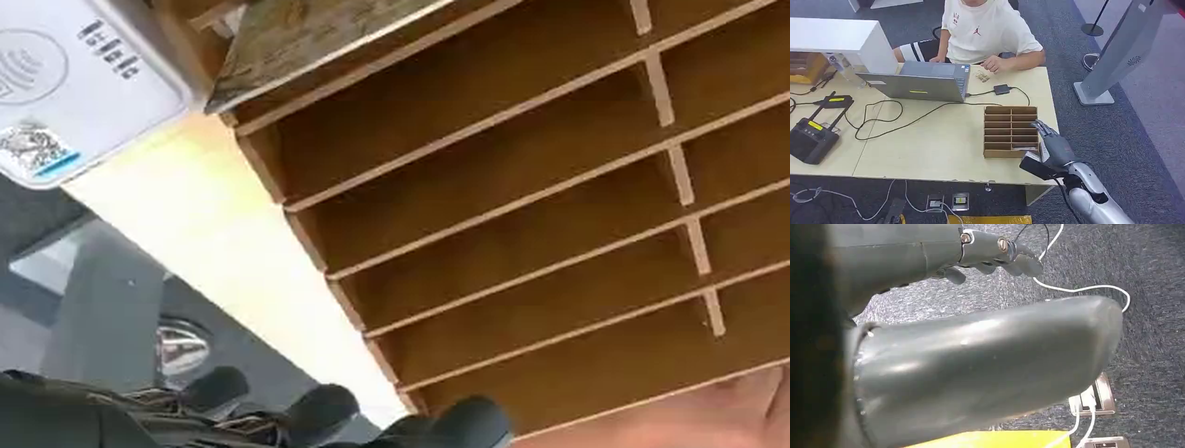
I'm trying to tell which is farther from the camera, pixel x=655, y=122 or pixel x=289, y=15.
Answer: Pixel x=655, y=122.
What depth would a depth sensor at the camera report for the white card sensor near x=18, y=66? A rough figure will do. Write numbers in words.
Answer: Twenty centimetres.
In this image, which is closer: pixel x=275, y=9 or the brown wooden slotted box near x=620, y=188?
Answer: Pixel x=275, y=9.
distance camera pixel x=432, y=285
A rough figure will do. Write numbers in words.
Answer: Twenty-one centimetres.
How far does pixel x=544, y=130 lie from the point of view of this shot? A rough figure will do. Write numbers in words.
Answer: Twenty centimetres.
